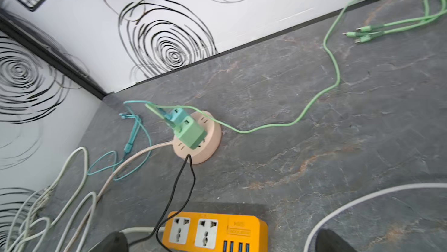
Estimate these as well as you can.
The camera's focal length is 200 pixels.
Tell me the along-axis distance from the gripper's tips to the strip @ (217, 236). A rough figure will do. 119 mm
Find the left/right offset of the strip @ (217, 236) relative to the tips of the gripper. A rough figure will do. Left: 3 mm
